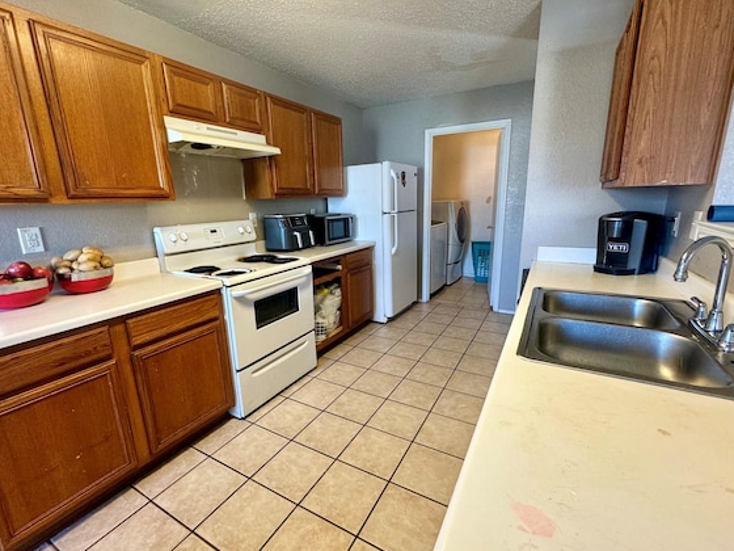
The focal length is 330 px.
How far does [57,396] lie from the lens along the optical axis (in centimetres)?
119

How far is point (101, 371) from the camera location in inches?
51.4

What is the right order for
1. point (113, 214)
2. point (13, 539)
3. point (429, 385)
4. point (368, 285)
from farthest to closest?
point (368, 285) > point (429, 385) > point (113, 214) > point (13, 539)

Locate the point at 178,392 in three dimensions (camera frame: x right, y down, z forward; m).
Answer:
(-0.92, 0.57, 1.60)

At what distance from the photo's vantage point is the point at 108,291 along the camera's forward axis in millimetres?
1559

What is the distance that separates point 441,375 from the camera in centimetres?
239

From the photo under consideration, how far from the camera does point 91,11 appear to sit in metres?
1.69

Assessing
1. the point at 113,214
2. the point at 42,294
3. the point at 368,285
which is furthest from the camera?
the point at 368,285

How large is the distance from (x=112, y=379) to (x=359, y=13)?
2.34 metres

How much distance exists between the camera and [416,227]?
3.74m

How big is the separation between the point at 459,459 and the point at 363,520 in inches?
21.7

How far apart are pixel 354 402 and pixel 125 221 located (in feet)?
5.60

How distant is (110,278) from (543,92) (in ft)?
8.37

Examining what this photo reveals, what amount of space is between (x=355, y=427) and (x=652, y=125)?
1.96 meters

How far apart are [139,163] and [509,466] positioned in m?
1.99

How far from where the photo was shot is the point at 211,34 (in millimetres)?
2195

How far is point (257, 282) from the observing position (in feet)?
6.26

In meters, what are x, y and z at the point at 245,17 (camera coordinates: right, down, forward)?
(-0.73, -1.55, 2.02)

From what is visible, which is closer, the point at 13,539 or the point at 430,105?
the point at 13,539

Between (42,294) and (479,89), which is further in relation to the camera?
(479,89)

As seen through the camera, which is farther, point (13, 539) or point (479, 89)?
point (479, 89)

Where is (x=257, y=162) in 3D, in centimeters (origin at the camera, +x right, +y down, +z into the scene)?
(-81, -83, 246)

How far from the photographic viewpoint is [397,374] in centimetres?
242
